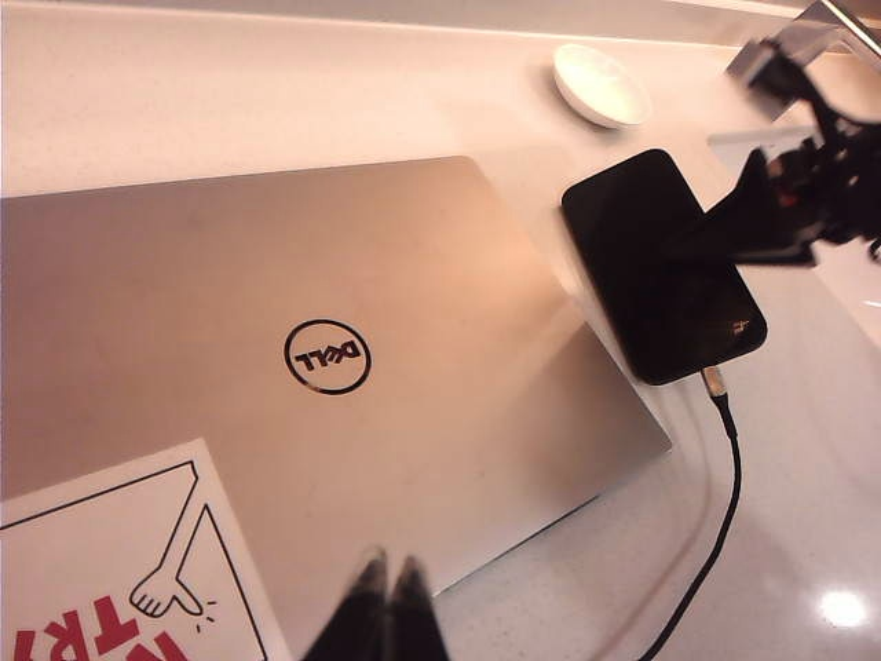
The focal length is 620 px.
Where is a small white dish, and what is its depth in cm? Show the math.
Location: (600, 90)
Edge pixels: (559, 47), (636, 124)
Size in the image = √((636 − 559)² + (124 − 47)²) = 109 px
Physical size ≈ 9.7 cm
Depth = focal length × physical size ÷ size in the image = 620 × 9.7 ÷ 109 = 55.2 cm
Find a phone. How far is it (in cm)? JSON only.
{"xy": [683, 317], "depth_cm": 38.5}
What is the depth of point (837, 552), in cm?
38.1
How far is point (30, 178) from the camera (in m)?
0.299
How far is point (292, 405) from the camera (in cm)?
26.8
